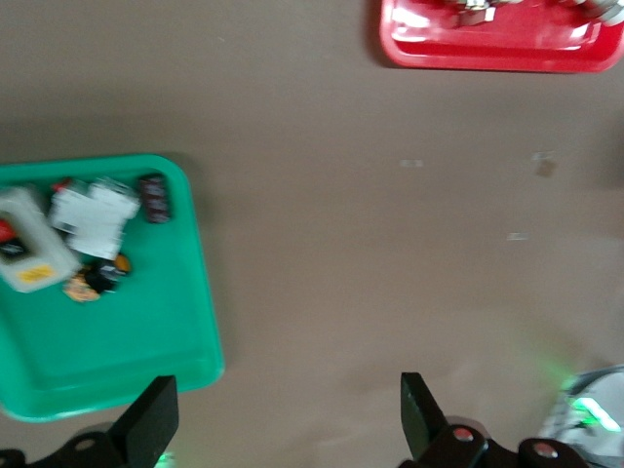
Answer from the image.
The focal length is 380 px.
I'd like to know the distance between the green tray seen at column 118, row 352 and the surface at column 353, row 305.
About 33.6 cm.
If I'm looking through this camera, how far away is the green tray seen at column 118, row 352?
It's 50.4 cm away.
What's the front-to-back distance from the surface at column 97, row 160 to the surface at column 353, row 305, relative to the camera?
By about 20.2 cm.
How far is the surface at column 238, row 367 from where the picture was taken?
57.5 cm, roughly.
